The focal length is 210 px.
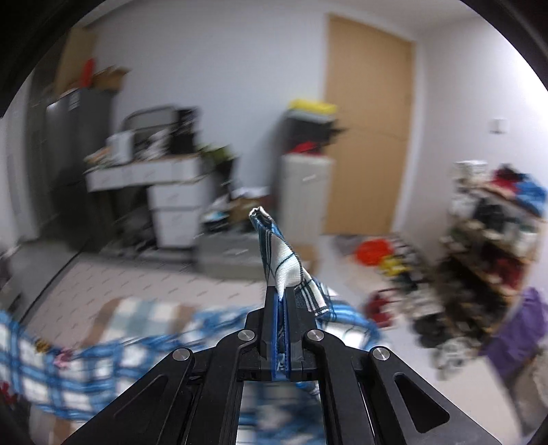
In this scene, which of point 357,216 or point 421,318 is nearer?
point 421,318

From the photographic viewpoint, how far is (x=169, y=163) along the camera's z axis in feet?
3.560

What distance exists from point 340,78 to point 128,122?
1708 mm

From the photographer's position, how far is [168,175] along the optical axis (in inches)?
43.77

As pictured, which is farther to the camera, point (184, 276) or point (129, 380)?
point (184, 276)

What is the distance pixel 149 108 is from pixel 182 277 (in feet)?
4.405

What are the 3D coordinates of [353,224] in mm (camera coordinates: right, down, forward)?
(645, -111, 1794)

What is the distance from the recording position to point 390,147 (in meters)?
1.499

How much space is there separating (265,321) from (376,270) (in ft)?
4.838

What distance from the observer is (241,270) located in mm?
1169

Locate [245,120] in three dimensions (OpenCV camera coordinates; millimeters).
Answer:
(-258, -850, 1365)

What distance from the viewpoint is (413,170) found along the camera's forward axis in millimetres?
1566

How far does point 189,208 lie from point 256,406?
1.181 meters

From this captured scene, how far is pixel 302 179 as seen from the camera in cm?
116.6

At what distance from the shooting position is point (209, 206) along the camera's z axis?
4.302 feet

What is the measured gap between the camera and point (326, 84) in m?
1.268

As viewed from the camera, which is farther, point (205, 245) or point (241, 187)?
point (241, 187)
